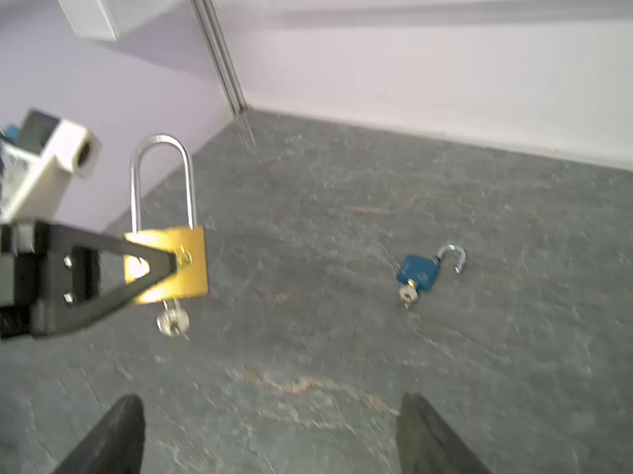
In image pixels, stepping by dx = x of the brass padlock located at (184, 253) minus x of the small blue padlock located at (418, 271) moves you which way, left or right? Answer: left
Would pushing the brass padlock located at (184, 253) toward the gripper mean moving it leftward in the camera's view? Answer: no
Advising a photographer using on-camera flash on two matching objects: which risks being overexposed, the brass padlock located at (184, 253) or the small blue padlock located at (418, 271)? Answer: the brass padlock
